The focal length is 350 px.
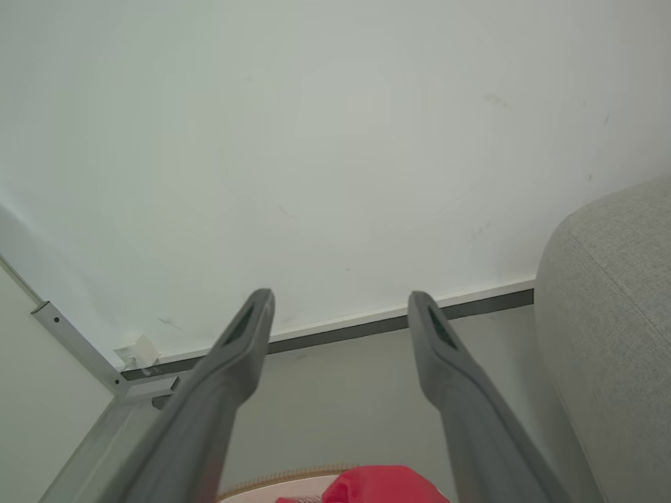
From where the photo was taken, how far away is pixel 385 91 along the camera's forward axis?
1.909 ft

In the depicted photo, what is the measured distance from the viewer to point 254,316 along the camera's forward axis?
94 millimetres

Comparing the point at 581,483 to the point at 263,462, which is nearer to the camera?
the point at 581,483

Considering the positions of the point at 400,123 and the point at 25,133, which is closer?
the point at 400,123

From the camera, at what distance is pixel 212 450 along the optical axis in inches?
2.57

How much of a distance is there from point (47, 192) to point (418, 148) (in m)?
0.824

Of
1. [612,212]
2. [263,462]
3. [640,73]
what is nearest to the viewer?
[612,212]

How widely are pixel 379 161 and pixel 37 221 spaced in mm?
835

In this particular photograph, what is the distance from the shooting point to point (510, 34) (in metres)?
0.515

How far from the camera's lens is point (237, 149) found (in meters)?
0.670

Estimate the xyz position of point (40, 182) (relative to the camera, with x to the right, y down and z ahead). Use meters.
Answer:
(-0.665, -0.155, 0.778)

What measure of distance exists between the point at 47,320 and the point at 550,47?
44.61 inches

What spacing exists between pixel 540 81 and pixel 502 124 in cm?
7.8

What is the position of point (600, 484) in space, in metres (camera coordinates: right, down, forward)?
(0.276, 0.243, 0.322)

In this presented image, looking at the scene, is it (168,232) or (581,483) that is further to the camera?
(168,232)

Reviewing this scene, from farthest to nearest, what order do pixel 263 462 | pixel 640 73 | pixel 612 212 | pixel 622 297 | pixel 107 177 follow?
pixel 107 177 → pixel 263 462 → pixel 640 73 → pixel 612 212 → pixel 622 297

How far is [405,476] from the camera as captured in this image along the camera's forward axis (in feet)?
1.153

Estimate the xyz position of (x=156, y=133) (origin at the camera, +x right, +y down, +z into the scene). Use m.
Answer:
(-0.346, -0.228, 0.680)

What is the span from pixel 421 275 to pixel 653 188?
441 mm

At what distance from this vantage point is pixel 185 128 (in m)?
0.665

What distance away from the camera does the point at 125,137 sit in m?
0.693

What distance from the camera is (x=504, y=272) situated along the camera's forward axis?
713 millimetres

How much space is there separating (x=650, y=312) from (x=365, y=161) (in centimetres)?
48.5
